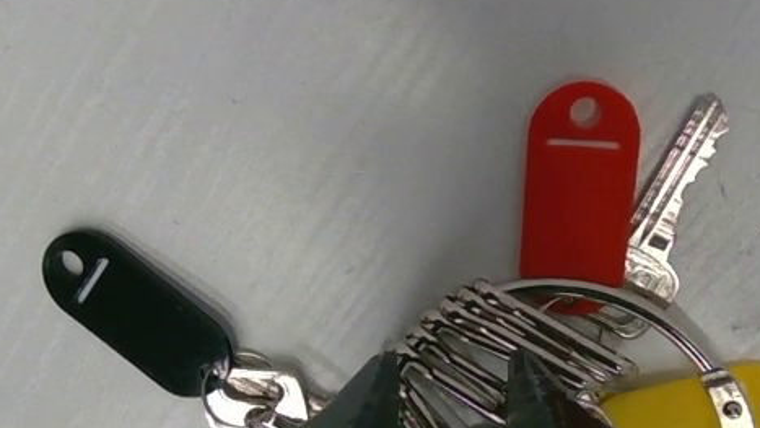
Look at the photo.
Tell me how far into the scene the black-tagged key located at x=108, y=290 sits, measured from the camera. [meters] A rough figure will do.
0.16
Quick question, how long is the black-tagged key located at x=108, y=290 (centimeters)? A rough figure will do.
4
